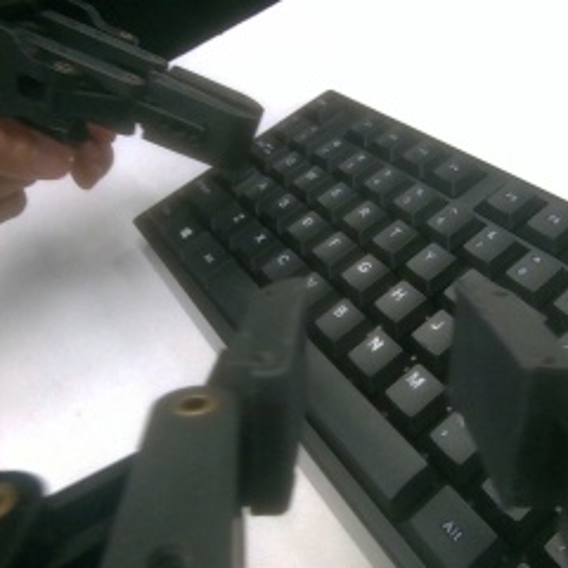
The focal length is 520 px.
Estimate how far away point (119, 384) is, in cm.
20.7
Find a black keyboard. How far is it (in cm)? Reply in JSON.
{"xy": [365, 209], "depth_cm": 20.9}
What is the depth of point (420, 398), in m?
0.15
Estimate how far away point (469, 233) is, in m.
0.19
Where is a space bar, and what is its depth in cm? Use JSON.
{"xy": [384, 462], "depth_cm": 14.3}
